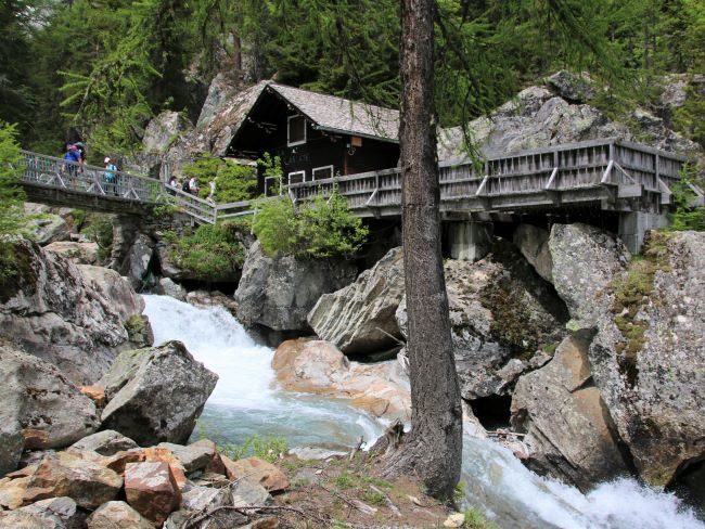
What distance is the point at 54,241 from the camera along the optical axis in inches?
1213

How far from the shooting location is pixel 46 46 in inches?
1609

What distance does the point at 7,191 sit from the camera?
11172mm

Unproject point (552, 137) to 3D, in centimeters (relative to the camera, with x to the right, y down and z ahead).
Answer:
(683, -435, 1920)

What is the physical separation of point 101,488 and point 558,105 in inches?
780

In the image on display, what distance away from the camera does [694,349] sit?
1043cm

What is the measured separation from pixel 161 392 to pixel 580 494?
8.30 meters

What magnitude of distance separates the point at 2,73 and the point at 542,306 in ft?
119

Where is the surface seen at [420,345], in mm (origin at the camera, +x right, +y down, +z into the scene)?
(776, 925, 6434)

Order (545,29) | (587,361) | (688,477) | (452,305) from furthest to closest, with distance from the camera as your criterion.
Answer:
(452,305)
(587,361)
(688,477)
(545,29)

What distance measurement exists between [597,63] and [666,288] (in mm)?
5882

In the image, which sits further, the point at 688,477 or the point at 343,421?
the point at 343,421

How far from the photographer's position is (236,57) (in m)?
44.2

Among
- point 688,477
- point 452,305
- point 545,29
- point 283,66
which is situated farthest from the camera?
point 283,66

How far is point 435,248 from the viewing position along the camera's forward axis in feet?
21.0

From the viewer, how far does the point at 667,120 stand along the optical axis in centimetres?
2405

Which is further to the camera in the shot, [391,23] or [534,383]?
[534,383]

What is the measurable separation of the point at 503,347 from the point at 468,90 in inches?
355

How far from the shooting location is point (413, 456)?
6.39m

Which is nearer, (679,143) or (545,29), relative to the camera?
(545,29)

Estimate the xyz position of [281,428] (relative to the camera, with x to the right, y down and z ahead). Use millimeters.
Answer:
(-1534, 3548, 12141)

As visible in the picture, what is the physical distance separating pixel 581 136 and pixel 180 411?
1627 centimetres

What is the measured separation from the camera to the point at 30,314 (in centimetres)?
1082
